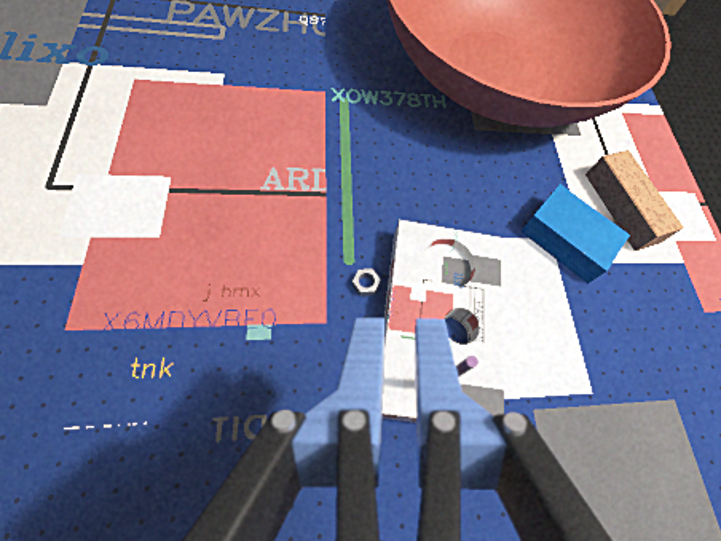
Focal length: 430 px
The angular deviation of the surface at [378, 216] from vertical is 90°.
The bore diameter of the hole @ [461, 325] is 1.9 cm.
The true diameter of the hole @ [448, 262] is 2.9 cm.
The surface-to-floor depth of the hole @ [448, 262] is 0.7 cm.
